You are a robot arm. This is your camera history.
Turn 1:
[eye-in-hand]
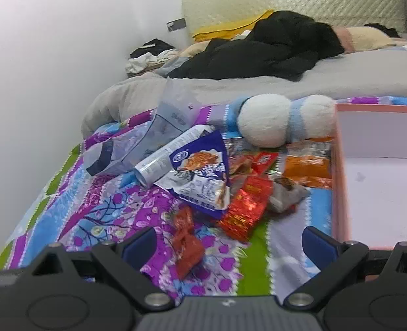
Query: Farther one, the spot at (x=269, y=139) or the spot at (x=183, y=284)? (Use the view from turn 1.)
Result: the spot at (x=269, y=139)
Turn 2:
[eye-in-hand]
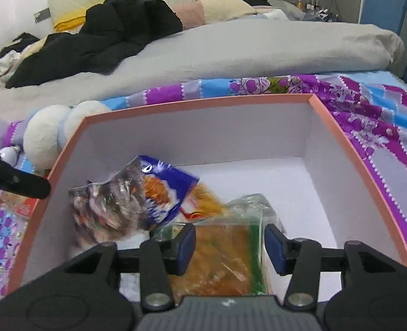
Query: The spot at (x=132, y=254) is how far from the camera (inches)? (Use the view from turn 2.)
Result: 3.6 inches
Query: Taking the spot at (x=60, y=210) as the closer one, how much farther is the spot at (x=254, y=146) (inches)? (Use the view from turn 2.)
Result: 4.5 inches
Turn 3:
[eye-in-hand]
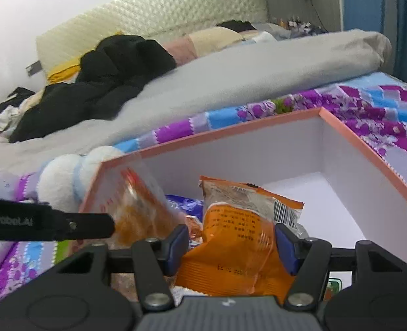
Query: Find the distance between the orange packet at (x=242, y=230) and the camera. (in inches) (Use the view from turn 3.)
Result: 5.0 inches
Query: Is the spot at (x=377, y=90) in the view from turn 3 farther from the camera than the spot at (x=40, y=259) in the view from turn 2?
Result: yes
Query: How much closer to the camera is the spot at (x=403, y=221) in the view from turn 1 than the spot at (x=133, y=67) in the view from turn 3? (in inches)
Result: 20.6 inches
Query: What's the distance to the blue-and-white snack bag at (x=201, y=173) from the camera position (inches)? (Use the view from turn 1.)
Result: 17.3 inches
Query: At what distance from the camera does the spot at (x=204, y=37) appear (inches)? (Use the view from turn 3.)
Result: 40.7 inches
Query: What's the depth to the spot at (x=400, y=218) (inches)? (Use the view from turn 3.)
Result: 7.0 inches
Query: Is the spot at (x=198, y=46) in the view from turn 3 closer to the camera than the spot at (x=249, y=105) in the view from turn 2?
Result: no
